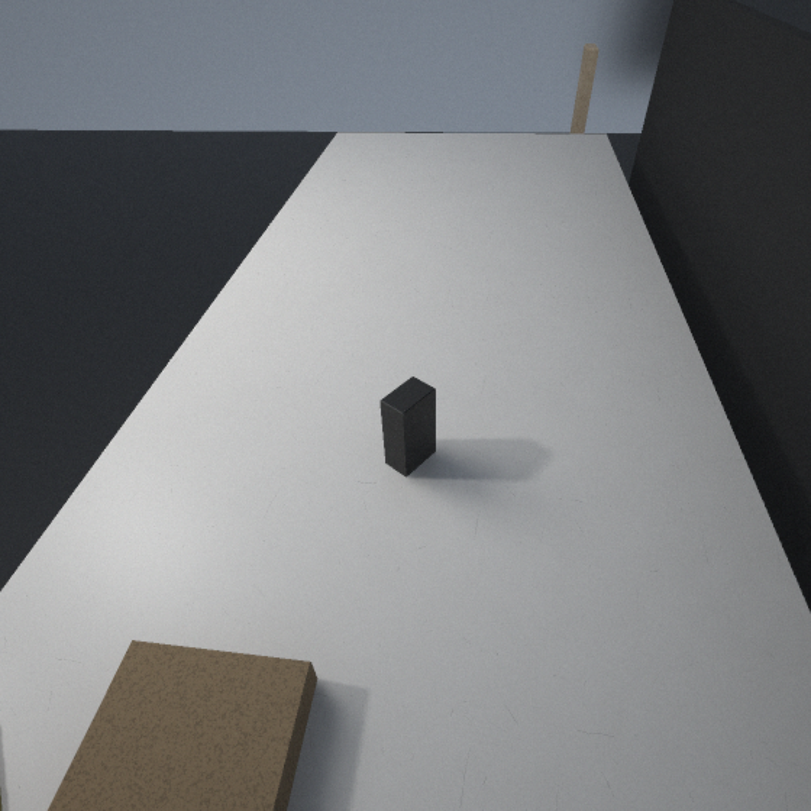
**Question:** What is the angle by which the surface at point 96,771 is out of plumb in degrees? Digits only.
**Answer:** 90

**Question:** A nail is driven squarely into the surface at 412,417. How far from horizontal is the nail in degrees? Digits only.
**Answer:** 1

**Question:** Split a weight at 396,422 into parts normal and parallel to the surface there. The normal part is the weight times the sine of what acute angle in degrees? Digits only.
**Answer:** 0

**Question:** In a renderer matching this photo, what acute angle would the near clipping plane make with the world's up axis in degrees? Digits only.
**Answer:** 43

